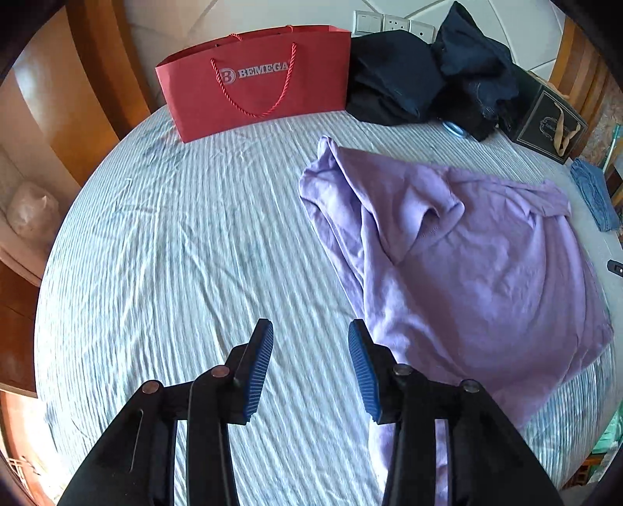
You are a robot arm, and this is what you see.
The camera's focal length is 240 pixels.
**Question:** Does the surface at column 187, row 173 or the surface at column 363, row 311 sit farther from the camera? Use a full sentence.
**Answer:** Checking the surface at column 187, row 173 against the surface at column 363, row 311, the farther from the camera turns out to be the surface at column 187, row 173.

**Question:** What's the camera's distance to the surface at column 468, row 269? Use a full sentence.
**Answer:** Relative to the camera, the surface at column 468, row 269 sits at a depth of 20.9 centimeters.

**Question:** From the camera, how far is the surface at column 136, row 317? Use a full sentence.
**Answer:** The surface at column 136, row 317 lies at roughly 19.6 centimeters from the camera.

